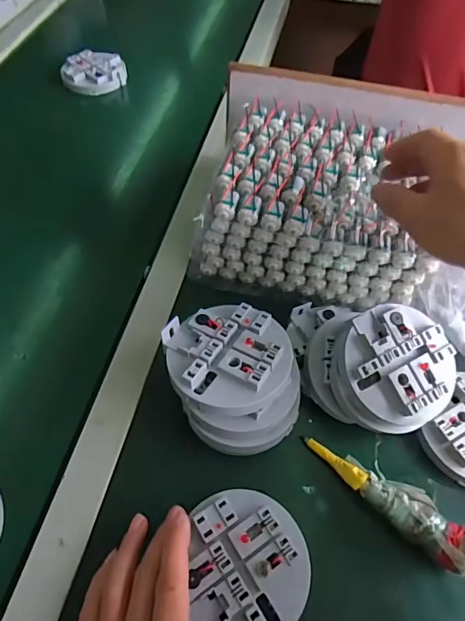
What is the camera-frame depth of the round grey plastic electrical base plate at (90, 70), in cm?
68.7
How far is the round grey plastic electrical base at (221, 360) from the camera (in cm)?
34.5
